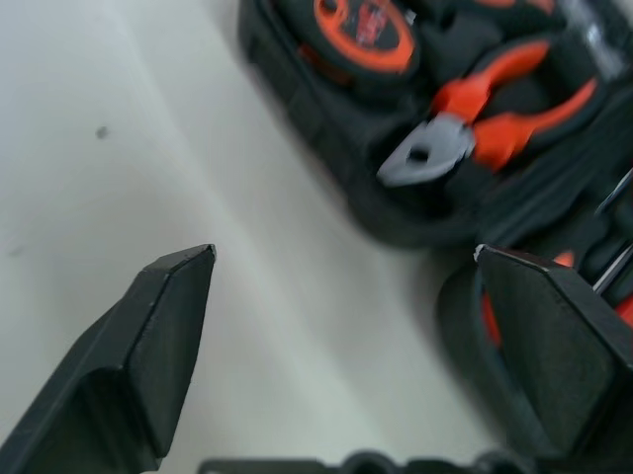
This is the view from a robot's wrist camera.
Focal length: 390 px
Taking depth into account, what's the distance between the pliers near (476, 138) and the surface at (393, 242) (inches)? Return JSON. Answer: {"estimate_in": 2}
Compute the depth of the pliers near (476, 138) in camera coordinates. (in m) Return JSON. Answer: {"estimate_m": 0.16}
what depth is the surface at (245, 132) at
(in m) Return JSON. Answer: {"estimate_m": 0.15}
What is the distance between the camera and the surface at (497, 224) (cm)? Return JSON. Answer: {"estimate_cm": 15}
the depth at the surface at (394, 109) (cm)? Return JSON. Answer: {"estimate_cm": 15}
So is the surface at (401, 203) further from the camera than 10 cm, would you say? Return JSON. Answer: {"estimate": true}
